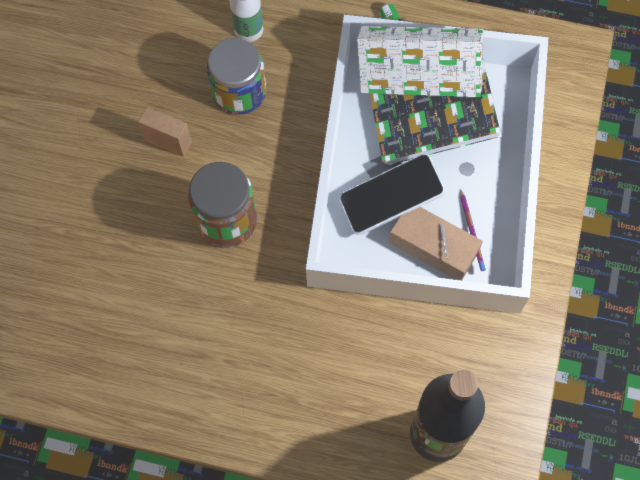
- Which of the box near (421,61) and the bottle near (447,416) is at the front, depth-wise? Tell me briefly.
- Closer: the bottle
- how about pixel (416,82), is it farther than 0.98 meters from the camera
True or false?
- True.
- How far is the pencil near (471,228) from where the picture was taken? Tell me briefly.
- Estimated at 1.51 meters.
